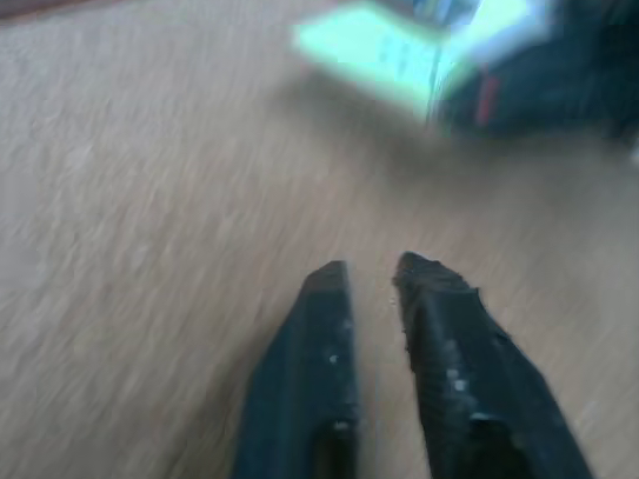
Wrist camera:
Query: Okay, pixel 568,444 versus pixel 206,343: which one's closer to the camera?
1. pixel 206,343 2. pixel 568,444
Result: 2
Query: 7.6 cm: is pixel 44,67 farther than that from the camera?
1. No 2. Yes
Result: 2
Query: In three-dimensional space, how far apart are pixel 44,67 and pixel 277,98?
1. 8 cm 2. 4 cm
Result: 1
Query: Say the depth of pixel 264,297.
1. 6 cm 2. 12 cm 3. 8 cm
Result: 2
